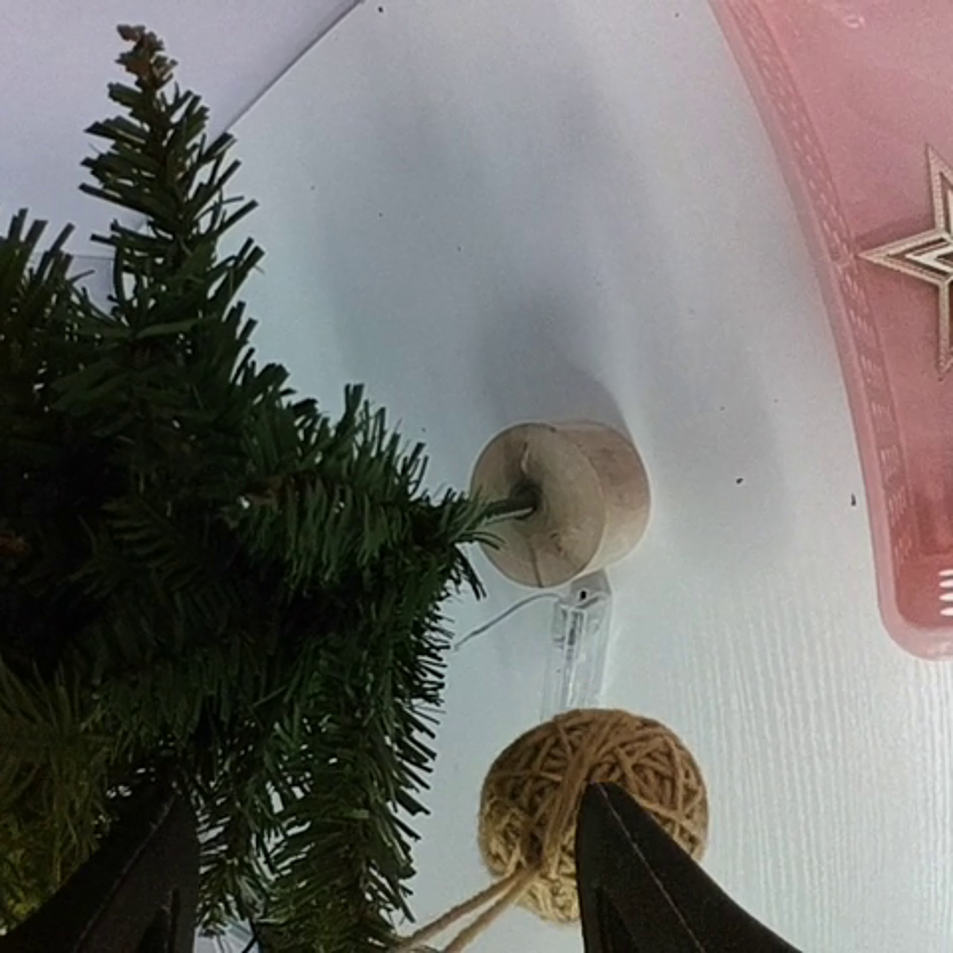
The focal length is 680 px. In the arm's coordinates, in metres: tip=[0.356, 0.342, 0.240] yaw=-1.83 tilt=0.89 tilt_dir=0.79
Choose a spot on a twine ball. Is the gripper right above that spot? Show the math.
Twine ball: pixel (644, 765)
Going straight down, the gripper lands at: (601, 704)
Gap right in the picture: about 0.013 m
Gap up in the picture: about -0.010 m
Picture right, in the arm's axes = (cos(yaw), sin(yaw)) = (cos(-1.83), sin(-1.83)) = (-0.256, -0.967)
Picture up, in the arm's axes = (-sin(yaw), cos(yaw)) = (0.967, -0.256)
Move = gap right * picture right + gap up * picture up = 0.013 * (-0.256, -0.967) + (-0.010) * (0.967, -0.256) = (-0.013, -0.010) m
Target = tip + move = (0.356, 0.342) + (-0.013, -0.010) = (0.343, 0.332) m
Distance to move = sqrt((-0.013)^2 + (-0.010)^2) = 0.016 m
Lined up (within 0.02 m)? 0.016 < 0.02, so yes
